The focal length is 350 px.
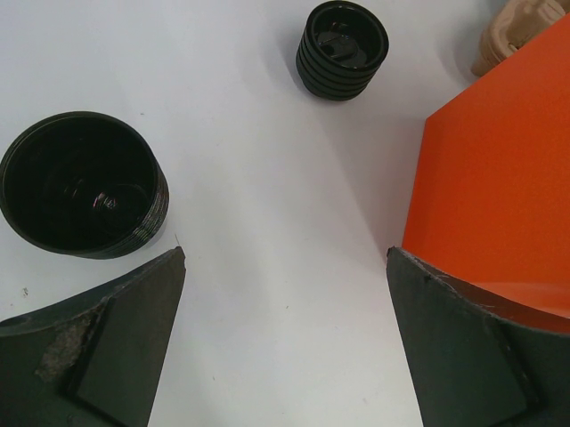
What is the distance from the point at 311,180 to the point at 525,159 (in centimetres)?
20.0

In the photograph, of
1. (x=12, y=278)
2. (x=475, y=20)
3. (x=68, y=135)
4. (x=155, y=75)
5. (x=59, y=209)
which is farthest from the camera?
(x=475, y=20)

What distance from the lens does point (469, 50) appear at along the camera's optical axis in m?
0.47

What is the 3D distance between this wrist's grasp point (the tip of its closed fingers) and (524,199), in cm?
19.6

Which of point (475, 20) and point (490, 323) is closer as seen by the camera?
point (490, 323)

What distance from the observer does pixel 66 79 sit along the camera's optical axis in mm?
353

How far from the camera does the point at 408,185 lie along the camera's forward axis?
410mm

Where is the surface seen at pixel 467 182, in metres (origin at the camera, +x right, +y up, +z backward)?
(0.162, 0.030, -0.313)

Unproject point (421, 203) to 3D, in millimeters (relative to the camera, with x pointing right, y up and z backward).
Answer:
(146, 14, -379)

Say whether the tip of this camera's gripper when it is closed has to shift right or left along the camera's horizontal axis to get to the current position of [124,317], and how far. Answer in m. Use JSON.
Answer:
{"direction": "left", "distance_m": 0.043}

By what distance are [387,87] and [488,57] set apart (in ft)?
0.40

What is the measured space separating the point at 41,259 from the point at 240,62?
11.30 inches

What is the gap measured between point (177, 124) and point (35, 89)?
141 mm

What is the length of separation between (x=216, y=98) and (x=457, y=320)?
0.35 meters

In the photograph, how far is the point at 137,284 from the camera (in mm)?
104

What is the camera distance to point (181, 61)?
0.38 meters

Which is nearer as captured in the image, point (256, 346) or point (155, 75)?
point (256, 346)

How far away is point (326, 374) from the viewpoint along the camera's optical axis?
0.35 m

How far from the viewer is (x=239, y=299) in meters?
0.35

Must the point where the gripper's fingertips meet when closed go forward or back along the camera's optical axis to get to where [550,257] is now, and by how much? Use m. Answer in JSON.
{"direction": "forward", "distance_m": 0.061}

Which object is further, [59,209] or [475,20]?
[475,20]

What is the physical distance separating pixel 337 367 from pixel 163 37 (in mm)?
402

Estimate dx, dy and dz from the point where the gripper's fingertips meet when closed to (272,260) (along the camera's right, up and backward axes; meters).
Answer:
(-0.014, -0.028, -0.211)

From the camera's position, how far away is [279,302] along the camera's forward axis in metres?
0.35

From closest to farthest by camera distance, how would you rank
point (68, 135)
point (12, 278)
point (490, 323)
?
point (490, 323) → point (68, 135) → point (12, 278)

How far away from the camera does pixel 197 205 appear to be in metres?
0.35

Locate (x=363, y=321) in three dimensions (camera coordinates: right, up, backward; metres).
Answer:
(0.080, -0.112, -0.367)
